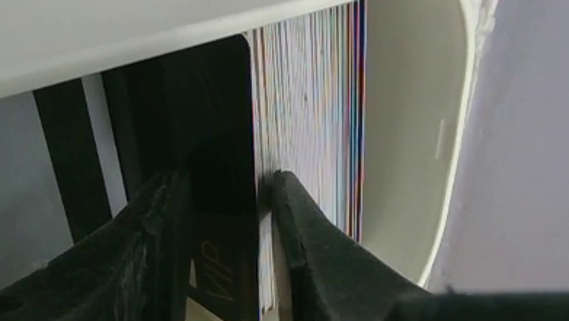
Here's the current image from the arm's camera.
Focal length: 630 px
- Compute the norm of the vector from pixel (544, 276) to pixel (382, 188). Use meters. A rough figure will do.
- 0.27 meters
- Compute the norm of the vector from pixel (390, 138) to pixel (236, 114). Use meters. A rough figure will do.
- 0.05 meters
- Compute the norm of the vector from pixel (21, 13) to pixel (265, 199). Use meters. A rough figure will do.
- 0.07 meters
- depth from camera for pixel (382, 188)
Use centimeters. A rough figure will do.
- 18 centimeters
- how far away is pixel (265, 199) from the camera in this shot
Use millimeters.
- 138 millimeters
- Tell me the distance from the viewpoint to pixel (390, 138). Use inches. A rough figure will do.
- 7 inches
